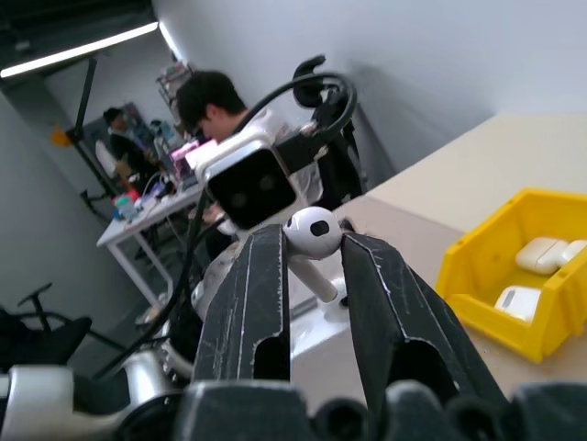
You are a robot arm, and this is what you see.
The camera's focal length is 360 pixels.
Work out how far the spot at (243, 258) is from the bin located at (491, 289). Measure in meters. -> Just about 0.395 m.
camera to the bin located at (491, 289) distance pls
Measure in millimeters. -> About 391 mm from the camera.
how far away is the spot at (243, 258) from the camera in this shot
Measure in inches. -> Around 3.0 in.
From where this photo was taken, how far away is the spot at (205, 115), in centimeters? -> It's 107.1 cm away.
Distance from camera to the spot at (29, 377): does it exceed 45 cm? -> No.
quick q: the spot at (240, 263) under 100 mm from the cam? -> Yes.
